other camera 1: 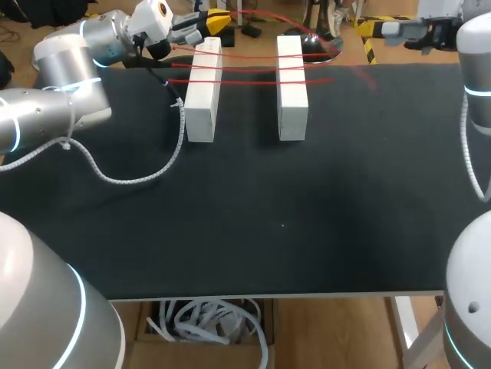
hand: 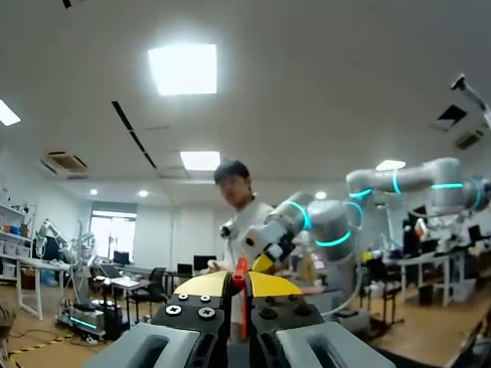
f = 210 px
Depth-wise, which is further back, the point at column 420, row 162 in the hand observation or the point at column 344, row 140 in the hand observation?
the point at column 420, row 162 in the hand observation
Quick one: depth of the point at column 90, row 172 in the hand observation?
approx. 3.45 m
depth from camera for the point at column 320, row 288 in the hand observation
approx. 1.62 m
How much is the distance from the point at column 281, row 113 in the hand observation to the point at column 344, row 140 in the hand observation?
approx. 1.22 m
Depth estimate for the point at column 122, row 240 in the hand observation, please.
approx. 4.74 m
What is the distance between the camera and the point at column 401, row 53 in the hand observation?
approx. 1.34 m
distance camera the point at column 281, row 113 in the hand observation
approx. 2.35 m
